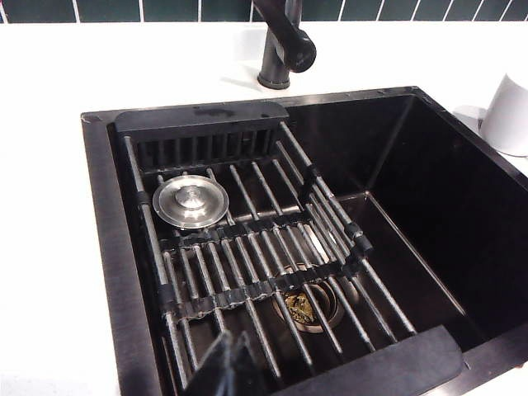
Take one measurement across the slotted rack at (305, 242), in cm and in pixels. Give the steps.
Real span ≈ 19.6 cm
Opposite edges: (155, 271), (359, 228)
Span in pixels = √((359 - 155)² + (271 - 228)²) = 208 px
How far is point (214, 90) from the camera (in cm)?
51.5
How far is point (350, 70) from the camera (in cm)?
62.7
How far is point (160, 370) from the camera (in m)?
0.253
